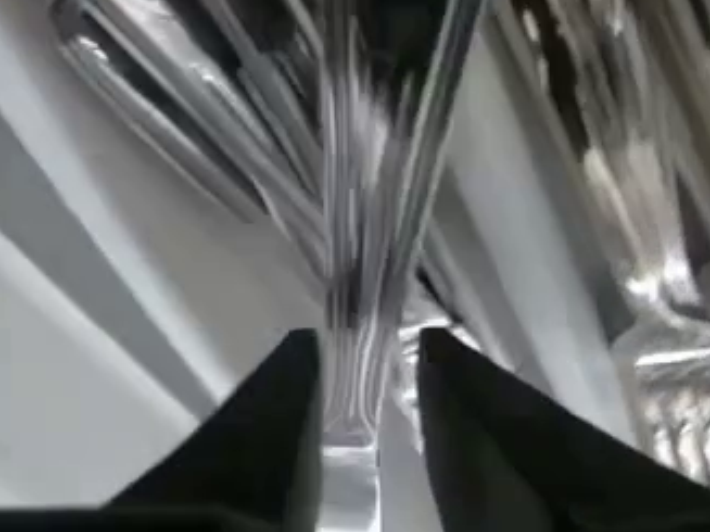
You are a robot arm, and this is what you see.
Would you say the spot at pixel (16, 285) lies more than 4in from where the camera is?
yes
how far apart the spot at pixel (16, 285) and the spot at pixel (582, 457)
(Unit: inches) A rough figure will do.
5
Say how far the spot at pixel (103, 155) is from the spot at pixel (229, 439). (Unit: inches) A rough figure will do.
3
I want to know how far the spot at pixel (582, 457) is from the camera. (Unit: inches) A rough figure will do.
3
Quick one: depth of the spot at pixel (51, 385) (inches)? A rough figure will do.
6
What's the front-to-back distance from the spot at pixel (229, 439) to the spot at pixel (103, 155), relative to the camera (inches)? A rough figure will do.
2
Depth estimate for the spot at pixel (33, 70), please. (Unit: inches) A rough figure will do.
4
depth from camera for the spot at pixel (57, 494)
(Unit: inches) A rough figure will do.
7
